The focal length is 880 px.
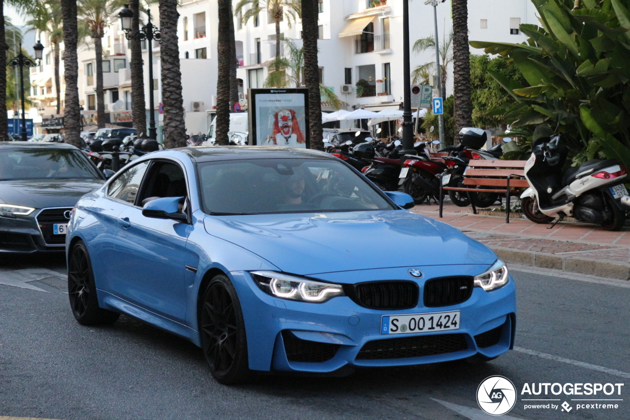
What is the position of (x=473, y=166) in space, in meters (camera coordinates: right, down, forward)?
(2.62, -0.72, 14.67)

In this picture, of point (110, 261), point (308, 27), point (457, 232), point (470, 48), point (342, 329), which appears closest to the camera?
point (342, 329)

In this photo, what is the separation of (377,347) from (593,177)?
316 inches

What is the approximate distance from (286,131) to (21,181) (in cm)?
978

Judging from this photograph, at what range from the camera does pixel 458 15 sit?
22125mm

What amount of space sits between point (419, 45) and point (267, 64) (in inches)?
595

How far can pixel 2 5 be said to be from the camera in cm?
3164

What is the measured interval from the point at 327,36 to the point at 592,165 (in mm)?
53093

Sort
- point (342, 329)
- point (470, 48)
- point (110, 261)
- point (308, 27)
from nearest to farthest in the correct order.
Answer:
point (342, 329)
point (110, 261)
point (308, 27)
point (470, 48)

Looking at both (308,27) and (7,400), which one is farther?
(308,27)

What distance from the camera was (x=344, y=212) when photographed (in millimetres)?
5906

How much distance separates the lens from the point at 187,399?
4941 mm

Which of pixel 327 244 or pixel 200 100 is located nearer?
pixel 327 244

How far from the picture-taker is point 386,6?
196 feet

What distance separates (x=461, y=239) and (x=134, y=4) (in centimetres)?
3487

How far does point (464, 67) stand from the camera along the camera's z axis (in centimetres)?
2208

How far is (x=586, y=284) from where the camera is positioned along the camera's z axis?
9047 millimetres

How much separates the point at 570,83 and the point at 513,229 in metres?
2.71

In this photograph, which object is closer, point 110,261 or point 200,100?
point 110,261

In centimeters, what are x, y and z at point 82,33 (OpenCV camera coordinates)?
(-2044, -1554, 7794)

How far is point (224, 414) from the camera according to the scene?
4617mm

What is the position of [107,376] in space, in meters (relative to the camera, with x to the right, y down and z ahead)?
(-1.30, 1.05, 5.55)

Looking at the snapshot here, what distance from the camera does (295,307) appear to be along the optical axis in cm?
466
